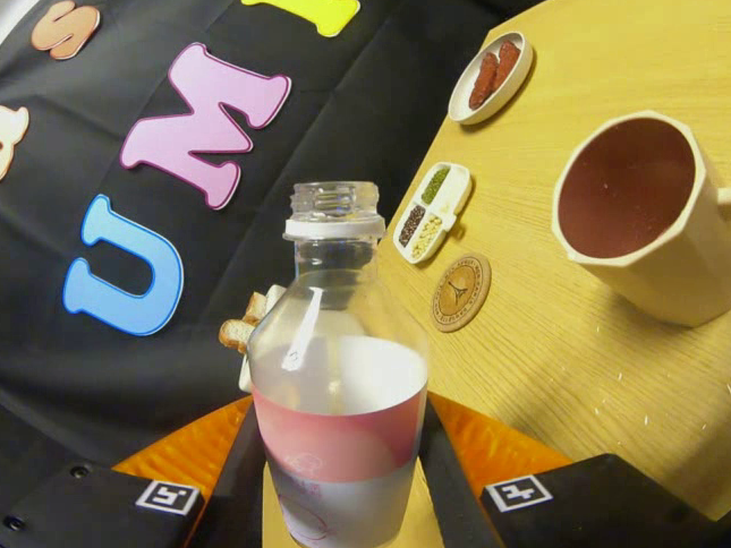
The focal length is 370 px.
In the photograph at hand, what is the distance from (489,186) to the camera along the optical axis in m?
0.494

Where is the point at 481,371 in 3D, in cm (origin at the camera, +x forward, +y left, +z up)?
(33.9, -11.2, -11.0)

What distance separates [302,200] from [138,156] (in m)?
0.759

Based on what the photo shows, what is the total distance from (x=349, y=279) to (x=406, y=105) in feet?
2.613

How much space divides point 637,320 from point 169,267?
0.784 meters

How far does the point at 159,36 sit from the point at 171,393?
983 mm

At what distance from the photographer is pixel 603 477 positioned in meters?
0.069

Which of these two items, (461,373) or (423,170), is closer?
(461,373)

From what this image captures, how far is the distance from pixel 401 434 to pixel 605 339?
20.9 cm

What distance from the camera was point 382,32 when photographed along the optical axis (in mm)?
724

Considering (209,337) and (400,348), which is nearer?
(400,348)

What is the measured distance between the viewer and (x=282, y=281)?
2.510 ft

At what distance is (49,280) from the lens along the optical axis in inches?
25.25

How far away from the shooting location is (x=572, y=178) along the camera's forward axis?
18.2 cm

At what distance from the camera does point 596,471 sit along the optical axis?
0.239ft

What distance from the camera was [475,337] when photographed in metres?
0.372

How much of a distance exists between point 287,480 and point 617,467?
0.112 m

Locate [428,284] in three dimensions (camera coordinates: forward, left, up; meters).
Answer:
(0.513, -0.088, -0.018)

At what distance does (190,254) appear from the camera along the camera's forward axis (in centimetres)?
71.3

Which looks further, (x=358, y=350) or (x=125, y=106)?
(x=125, y=106)

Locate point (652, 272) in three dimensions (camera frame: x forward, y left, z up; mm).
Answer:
(133, -132, -2)

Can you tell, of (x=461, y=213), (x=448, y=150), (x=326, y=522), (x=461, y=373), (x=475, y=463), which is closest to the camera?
(x=475, y=463)

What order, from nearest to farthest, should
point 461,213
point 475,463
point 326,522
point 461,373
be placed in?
point 475,463 → point 326,522 → point 461,373 → point 461,213
